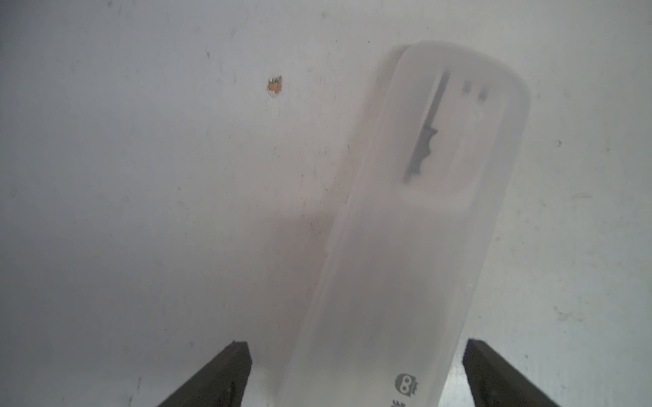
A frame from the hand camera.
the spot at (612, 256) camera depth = 0.131 meters
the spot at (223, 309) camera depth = 0.129 meters
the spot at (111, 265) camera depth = 0.130 meters
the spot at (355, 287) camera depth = 0.131 meters
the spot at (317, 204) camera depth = 0.134 meters
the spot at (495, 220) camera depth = 0.133 meters
